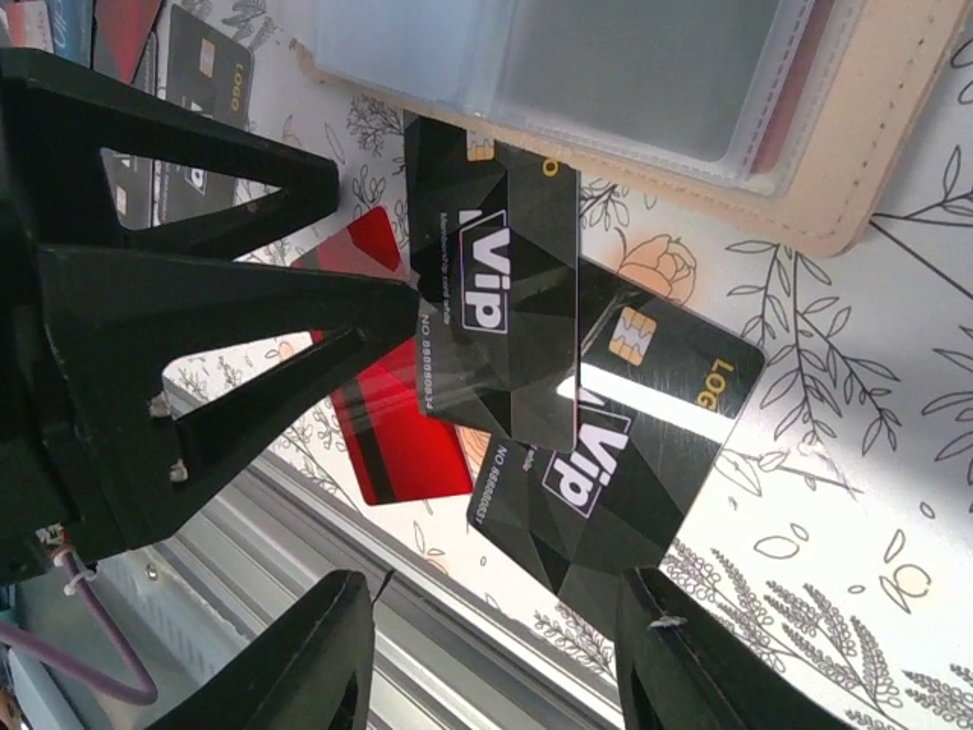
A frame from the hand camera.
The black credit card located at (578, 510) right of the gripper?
yes
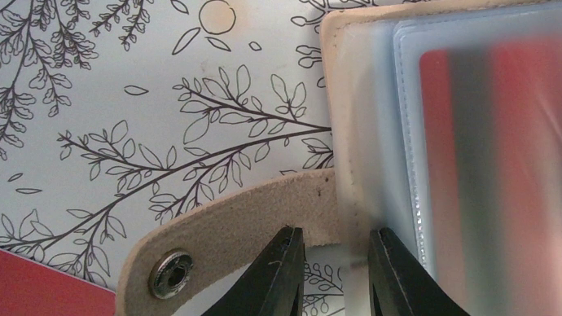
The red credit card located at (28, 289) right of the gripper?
no
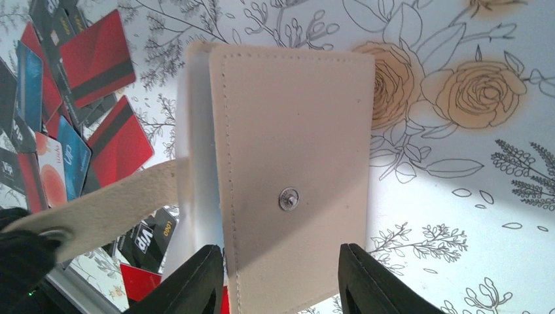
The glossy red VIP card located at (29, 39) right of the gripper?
no
